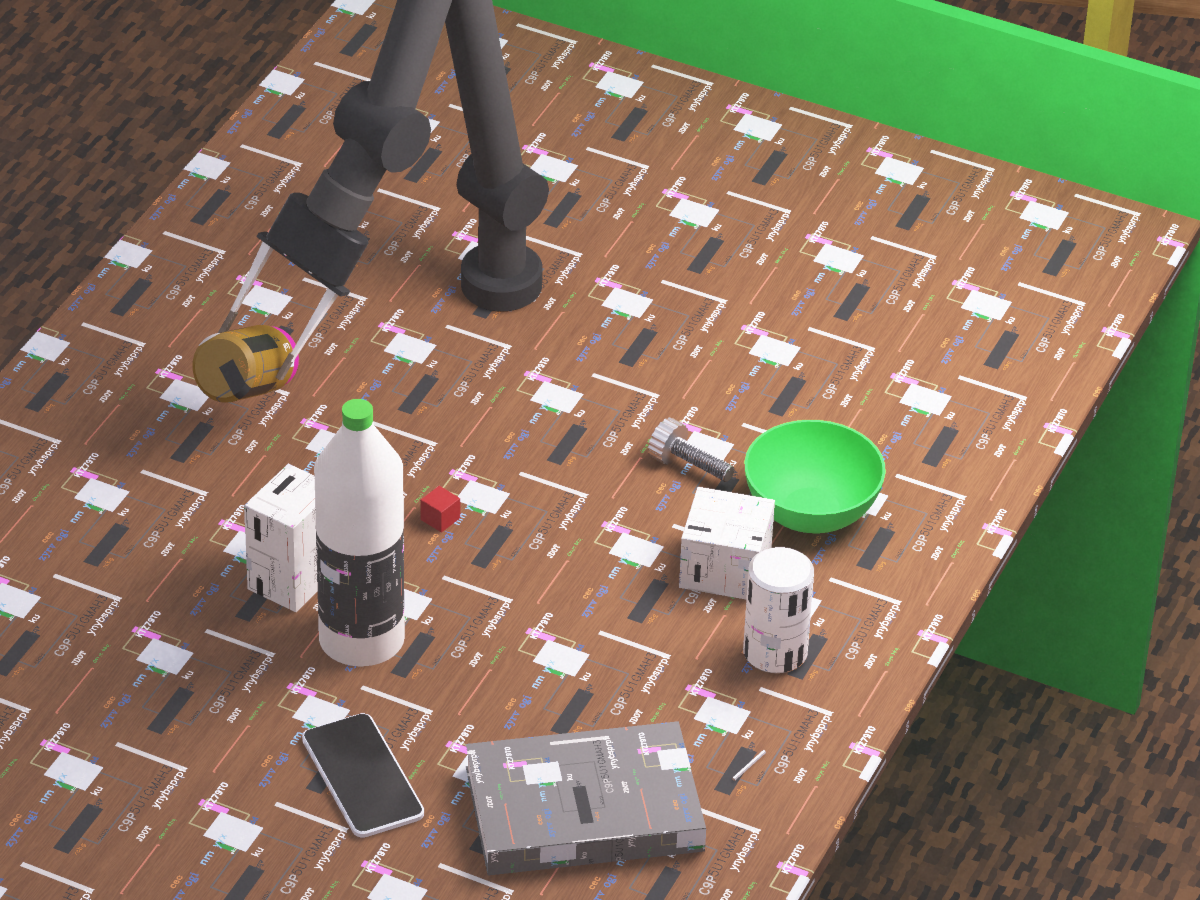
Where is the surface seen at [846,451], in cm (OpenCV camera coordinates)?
(26.3, 0.2, 451.6)

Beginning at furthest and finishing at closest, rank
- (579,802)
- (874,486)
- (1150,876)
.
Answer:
1. (1150,876)
2. (874,486)
3. (579,802)

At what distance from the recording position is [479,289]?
4.712 meters

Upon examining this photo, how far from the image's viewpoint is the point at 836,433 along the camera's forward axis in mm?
4514

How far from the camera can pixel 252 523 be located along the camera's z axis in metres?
4.317

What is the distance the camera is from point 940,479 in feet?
14.893

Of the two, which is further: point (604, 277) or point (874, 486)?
point (604, 277)

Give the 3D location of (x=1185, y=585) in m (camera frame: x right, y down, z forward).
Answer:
(0.775, 0.179, 5.598)

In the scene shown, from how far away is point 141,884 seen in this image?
408.0cm

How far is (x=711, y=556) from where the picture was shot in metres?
4.364

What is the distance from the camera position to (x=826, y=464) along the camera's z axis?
14.847 ft

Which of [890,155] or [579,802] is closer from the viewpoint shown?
[579,802]

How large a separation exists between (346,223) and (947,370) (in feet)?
2.337

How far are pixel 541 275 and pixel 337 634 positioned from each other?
2.047ft

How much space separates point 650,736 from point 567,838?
0.161m

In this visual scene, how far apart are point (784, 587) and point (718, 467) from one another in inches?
11.68

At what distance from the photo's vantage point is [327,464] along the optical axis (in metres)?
4.159

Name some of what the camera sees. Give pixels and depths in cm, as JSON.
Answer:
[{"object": "bolt", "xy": [677, 445], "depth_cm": 452.5}, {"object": "block", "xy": [440, 509], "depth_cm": 444.1}]
